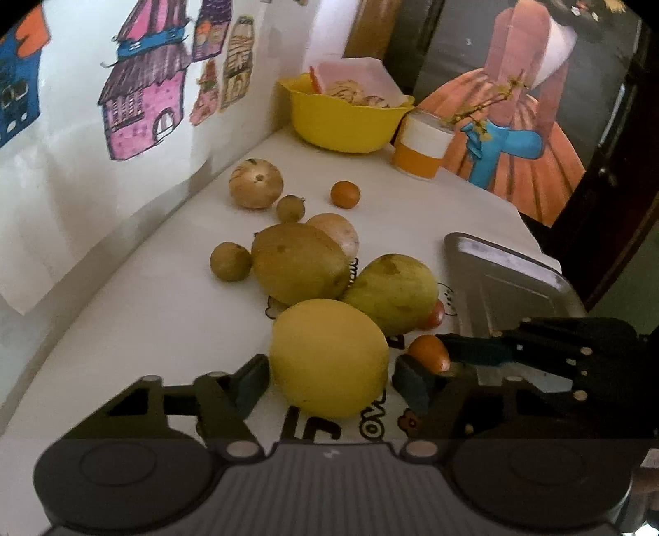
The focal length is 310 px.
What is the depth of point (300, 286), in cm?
17.7
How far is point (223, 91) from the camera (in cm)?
22.7
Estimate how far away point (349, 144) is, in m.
0.42
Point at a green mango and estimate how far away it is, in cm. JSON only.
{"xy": [391, 292], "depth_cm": 17.5}
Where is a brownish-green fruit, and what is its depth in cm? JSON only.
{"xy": [298, 263], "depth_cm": 17.5}
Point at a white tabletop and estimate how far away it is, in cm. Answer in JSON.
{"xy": [164, 313], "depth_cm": 17.3}
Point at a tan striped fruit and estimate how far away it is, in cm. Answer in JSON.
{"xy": [254, 183], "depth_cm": 25.9}
